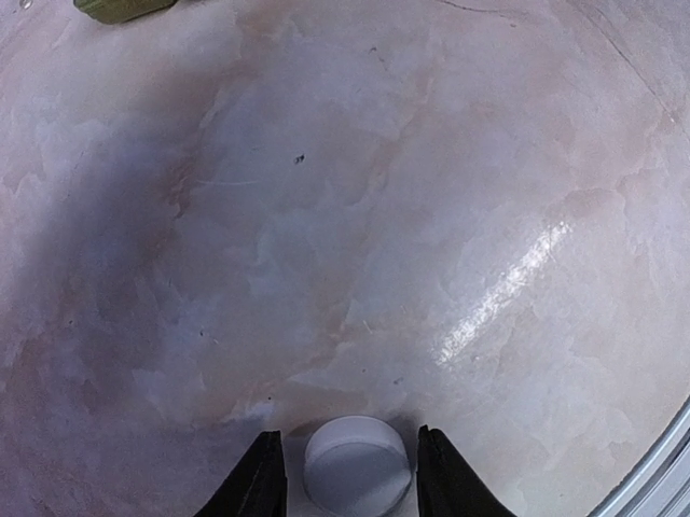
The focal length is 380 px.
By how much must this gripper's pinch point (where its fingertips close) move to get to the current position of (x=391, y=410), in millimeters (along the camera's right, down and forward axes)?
(11, -9, 5)

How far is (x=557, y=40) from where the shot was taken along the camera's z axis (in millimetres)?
98

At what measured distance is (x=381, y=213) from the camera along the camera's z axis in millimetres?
98

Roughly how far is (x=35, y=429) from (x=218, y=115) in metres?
0.131

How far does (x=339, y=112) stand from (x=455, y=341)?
0.228 feet

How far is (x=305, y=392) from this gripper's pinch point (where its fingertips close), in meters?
0.020

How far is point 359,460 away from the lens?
0.280 feet

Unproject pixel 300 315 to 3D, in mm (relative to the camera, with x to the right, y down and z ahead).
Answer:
(-12, 15, 98)

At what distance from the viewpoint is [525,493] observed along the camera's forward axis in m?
0.100

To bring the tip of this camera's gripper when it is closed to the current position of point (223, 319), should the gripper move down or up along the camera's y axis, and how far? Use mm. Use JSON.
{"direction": "up", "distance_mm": 35}

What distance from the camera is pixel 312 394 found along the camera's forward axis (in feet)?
0.324

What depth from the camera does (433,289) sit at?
0.098 m

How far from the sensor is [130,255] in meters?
0.098

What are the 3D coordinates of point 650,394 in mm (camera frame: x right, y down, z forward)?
(109, 49, 100)

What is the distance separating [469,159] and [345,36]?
50 millimetres

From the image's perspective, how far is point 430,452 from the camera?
81 millimetres

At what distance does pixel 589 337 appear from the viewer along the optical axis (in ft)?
0.325

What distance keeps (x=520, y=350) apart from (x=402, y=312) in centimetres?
3.7

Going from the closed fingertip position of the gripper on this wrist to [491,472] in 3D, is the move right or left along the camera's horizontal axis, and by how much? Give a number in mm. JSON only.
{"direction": "right", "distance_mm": 44}

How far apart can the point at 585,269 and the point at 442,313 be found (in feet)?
0.156

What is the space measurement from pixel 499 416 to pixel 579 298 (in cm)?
4.2

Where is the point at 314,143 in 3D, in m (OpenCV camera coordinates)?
(-0.008, -0.031, 0.098)
